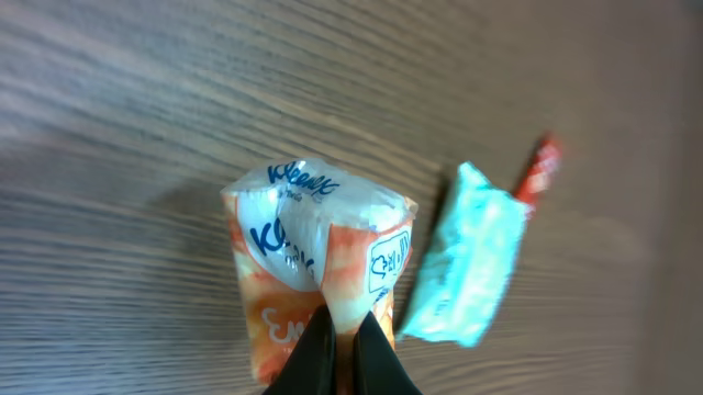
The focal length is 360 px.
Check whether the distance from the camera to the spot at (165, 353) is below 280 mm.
yes

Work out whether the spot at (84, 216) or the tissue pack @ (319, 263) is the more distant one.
That's the spot at (84, 216).

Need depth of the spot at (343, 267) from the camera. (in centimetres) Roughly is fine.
Close to 8 cm.

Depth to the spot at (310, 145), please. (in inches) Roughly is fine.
Its depth is about 8 in.

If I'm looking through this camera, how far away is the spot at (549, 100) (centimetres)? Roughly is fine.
It's about 34 cm away.

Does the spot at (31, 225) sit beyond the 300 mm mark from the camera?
no

